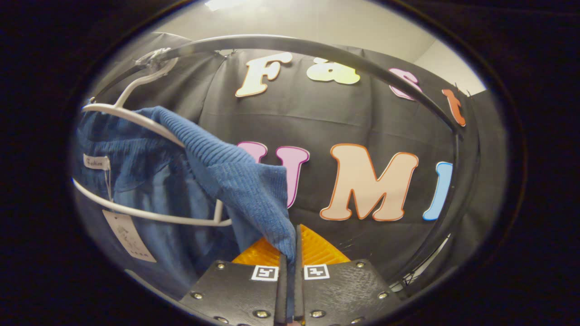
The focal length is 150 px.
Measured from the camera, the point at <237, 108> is 22.5 in away.
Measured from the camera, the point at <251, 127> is 21.2 in away.
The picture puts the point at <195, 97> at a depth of 22.7 in.
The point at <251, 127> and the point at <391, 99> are 23.4 in apart.
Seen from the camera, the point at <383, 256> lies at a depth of 15.6 in.
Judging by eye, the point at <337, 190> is 17.6 in from the camera.
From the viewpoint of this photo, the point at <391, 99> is 16.6 in away.
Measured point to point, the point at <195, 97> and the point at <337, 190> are 33.9 in apart.
